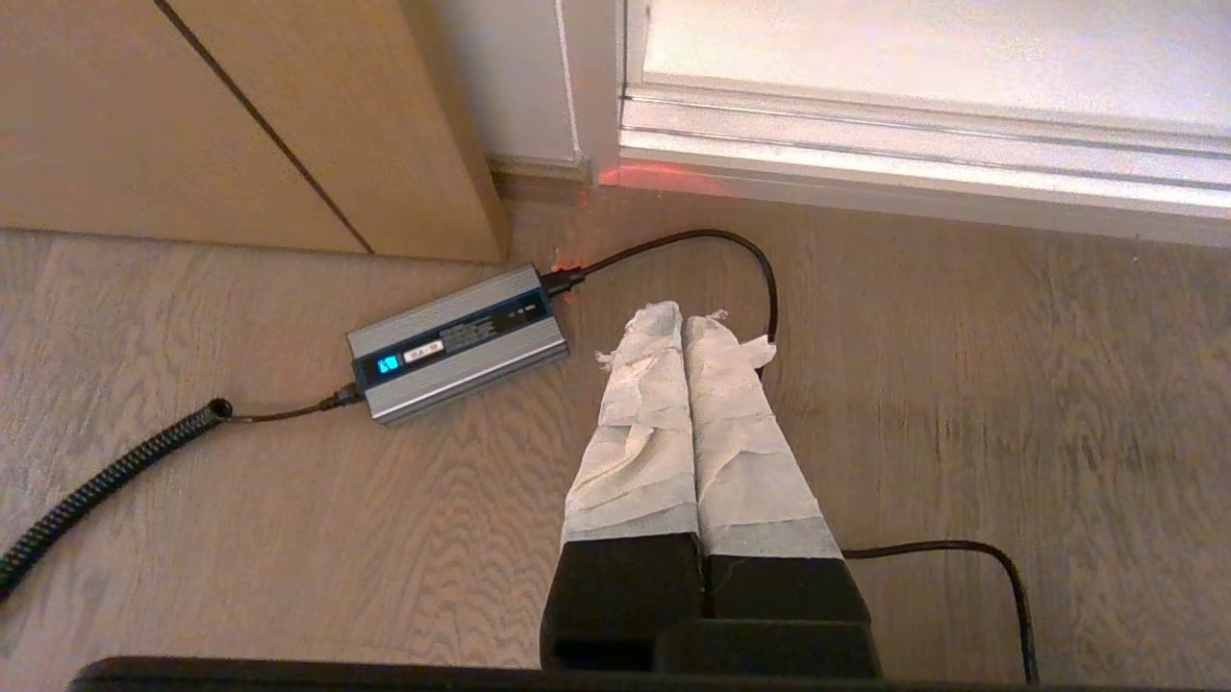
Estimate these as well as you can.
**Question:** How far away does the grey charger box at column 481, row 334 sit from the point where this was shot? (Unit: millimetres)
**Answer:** ~710mm.

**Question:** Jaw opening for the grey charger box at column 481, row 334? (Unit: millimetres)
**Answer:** ~114mm.

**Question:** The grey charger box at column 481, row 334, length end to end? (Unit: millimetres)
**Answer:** ~225mm.

